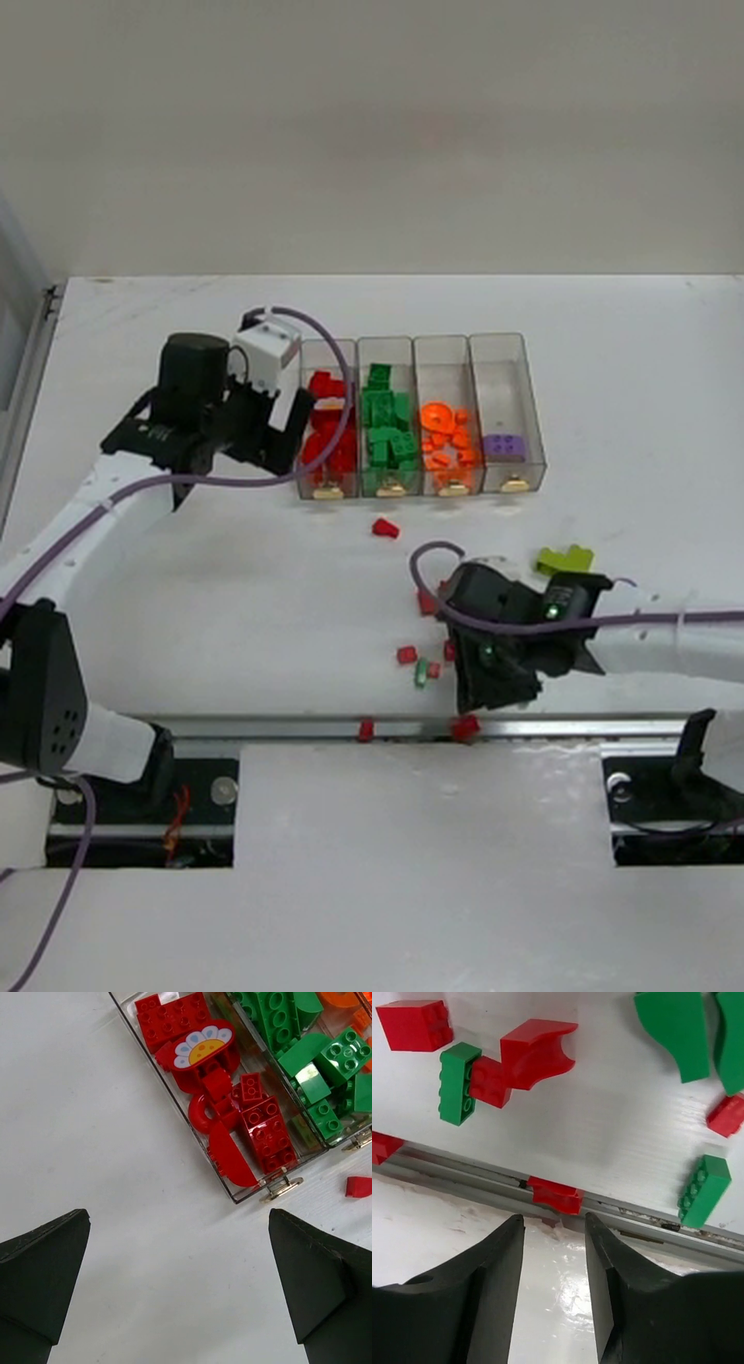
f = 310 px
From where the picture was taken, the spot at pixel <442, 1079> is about 12.8 cm away.
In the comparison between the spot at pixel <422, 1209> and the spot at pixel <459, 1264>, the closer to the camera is the spot at pixel <459, 1264>.
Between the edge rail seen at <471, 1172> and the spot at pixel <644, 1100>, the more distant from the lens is the edge rail seen at <471, 1172>.
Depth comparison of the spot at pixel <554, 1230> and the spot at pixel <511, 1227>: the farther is the spot at pixel <554, 1230>.
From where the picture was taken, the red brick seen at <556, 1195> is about 17.6 cm away.
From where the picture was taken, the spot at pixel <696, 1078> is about 10.3 cm away.
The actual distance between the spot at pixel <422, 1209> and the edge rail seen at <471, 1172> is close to 4.3 cm.
